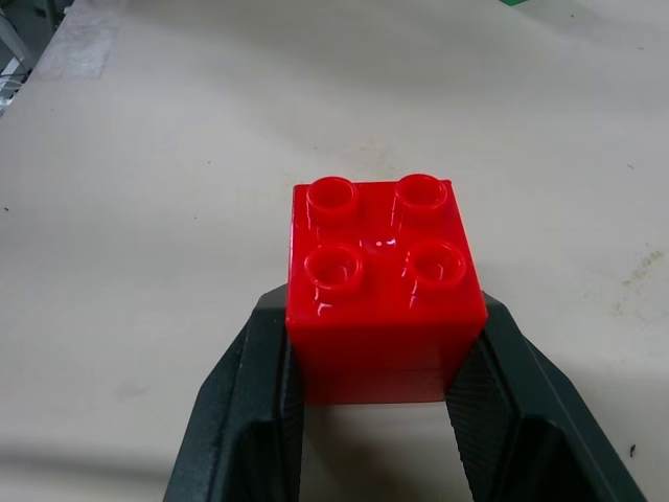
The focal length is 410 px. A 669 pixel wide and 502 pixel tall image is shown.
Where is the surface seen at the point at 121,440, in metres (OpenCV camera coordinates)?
(-0.041, 0.038, 0.082)

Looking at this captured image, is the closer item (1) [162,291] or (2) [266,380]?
(2) [266,380]

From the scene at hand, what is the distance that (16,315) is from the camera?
10.0cm

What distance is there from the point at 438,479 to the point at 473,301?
38 millimetres

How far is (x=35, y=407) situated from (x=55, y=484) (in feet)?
0.057

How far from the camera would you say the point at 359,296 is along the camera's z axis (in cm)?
6.6

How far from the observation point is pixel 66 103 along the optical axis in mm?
150

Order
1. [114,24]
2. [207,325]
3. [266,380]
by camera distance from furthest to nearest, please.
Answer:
[114,24]
[207,325]
[266,380]

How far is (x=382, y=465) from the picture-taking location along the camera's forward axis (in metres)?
0.080

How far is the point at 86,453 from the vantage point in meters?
0.081

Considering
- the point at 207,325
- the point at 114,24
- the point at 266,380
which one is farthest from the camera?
the point at 114,24

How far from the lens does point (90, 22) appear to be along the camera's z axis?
0.605 feet

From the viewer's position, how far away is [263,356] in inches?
2.58

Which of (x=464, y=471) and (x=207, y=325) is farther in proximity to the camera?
(x=207, y=325)

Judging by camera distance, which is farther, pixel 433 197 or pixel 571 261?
pixel 571 261

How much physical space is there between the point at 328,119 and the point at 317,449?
103mm

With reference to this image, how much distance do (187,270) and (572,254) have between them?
3.95 inches

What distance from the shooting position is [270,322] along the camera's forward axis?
72mm

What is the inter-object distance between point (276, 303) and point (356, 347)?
0.060ft

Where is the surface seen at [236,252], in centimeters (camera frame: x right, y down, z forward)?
(-2.4, 0.0, 10.8)

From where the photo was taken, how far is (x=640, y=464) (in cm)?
7.9

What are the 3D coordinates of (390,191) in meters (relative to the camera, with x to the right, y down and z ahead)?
(0.012, -0.011, 0.080)
